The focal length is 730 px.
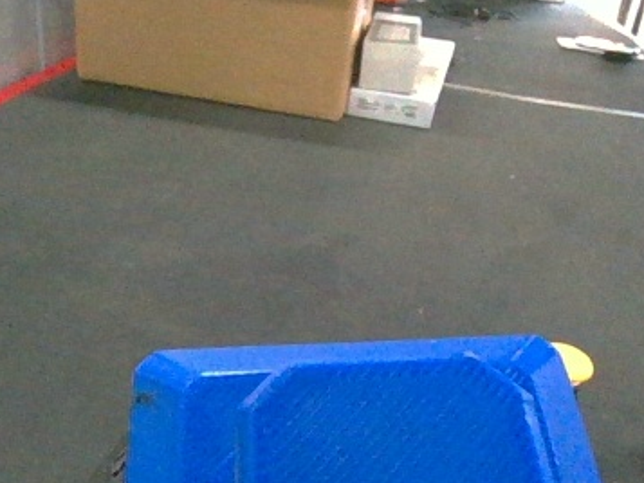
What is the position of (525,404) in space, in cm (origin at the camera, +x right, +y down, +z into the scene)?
(2.0, 1.6, 7.1)

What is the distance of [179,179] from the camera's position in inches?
36.36

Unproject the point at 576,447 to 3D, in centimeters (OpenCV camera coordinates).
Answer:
(2.4, 2.0, 7.0)

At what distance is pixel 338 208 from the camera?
0.898 m

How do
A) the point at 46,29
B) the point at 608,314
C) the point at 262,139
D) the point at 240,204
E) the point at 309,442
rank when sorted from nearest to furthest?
the point at 309,442 → the point at 608,314 → the point at 240,204 → the point at 262,139 → the point at 46,29

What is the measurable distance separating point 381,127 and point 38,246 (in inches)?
25.74

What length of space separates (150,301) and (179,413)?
0.606 meters

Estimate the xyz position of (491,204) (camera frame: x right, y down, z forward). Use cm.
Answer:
(22.0, -4.7, 97.3)

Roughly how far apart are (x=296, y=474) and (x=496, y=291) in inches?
28.18

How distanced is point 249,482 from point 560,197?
1.027 meters

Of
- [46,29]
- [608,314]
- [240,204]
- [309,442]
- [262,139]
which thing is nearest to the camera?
[309,442]

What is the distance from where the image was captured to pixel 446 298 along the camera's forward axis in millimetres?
731

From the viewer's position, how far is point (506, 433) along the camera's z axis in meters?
0.069

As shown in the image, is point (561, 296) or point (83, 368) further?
point (561, 296)

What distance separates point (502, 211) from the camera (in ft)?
3.143

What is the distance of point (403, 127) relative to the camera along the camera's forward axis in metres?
1.235

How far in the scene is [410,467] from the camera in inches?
2.64

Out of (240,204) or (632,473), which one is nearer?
(632,473)

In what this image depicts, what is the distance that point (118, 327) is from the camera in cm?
61.3

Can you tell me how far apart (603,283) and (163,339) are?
0.482 meters

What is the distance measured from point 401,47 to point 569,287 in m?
0.564

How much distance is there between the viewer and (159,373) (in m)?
0.071

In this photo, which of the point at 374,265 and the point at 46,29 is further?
the point at 46,29
